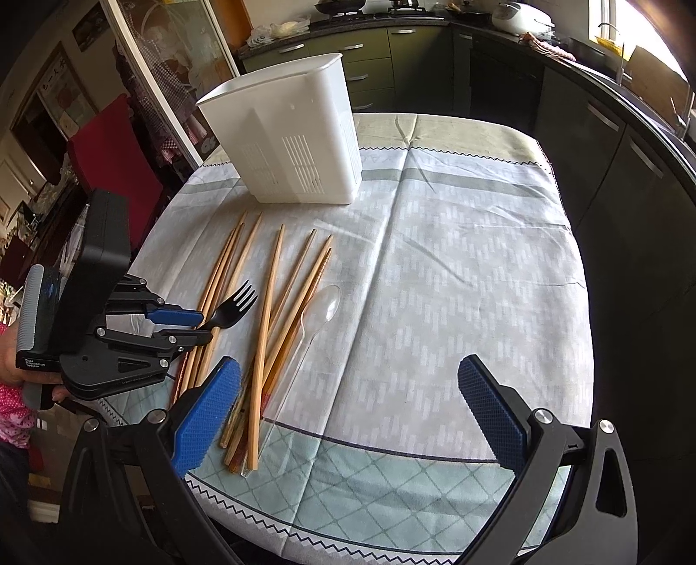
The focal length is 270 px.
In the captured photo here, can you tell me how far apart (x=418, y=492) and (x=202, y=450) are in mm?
154

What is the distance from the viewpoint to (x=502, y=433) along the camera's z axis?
67 mm

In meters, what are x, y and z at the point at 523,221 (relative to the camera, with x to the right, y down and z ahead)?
(0.187, -0.069, 0.232)

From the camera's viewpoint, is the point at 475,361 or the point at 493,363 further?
the point at 493,363

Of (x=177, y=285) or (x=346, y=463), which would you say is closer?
(x=346, y=463)

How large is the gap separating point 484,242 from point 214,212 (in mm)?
341

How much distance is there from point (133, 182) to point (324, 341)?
1186 millimetres

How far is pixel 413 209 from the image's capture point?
263 millimetres

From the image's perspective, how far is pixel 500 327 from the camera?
190 millimetres

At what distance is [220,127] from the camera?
0.212 metres

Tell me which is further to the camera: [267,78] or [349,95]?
[349,95]

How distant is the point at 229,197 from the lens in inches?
13.56

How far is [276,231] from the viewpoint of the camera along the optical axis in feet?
0.945

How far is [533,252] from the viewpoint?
0.701 feet

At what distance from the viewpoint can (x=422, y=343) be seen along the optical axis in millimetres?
198

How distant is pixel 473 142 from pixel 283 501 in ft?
1.523

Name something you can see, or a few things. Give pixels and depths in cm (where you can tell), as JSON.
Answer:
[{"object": "red chair", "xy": [113, 165]}, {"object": "white slotted utensil holder", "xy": [296, 144], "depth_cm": 21.8}, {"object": "fork", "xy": [235, 304], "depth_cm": 24.1}]

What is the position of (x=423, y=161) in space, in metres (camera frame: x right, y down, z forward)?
(0.096, -0.156, 0.298)
